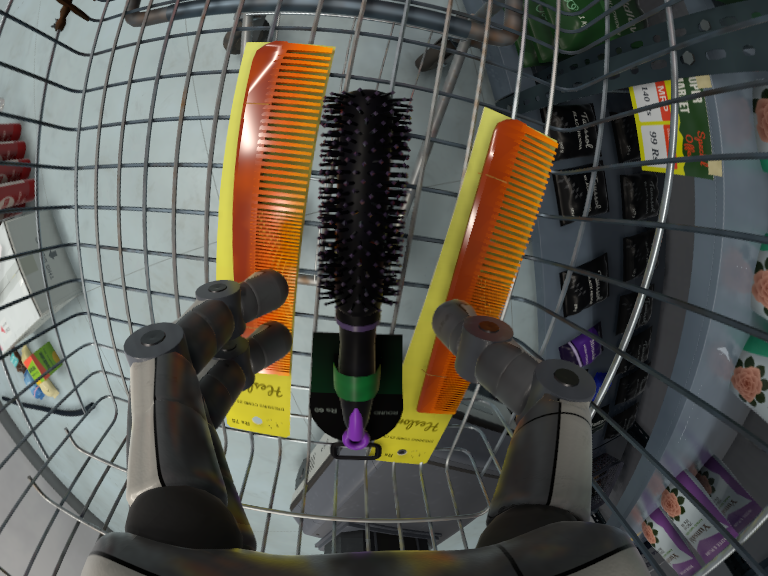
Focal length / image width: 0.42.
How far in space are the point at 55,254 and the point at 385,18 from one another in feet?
3.301

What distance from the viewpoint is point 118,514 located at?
3.528ft

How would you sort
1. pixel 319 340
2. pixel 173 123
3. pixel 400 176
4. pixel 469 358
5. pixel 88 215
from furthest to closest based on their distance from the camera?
pixel 88 215
pixel 173 123
pixel 319 340
pixel 400 176
pixel 469 358

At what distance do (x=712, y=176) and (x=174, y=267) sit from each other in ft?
1.496

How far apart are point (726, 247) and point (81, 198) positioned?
1222mm

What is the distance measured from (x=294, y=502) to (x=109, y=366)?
0.711 meters

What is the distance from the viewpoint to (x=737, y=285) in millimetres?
205

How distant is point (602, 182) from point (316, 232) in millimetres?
624

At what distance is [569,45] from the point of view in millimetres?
343

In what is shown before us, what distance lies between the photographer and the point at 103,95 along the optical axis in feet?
0.413

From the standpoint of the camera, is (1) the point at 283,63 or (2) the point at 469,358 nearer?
(2) the point at 469,358

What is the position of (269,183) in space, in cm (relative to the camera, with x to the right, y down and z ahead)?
(-6.2, -5.7, 16.0)

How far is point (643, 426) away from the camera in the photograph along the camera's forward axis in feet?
2.755

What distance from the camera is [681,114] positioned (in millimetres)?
183

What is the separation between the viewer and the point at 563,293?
0.551 ft

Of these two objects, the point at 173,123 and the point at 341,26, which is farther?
the point at 173,123

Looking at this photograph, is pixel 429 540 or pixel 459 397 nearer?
pixel 459 397

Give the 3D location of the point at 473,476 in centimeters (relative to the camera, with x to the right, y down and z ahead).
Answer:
(19.6, 41.4, 59.8)

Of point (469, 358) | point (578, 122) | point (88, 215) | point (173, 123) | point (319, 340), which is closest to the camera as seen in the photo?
point (469, 358)

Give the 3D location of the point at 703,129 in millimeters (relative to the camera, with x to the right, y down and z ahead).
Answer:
(301, -149, 164)

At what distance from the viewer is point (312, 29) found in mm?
133

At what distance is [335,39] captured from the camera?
20.10 inches

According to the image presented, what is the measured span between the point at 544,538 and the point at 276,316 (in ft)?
0.583
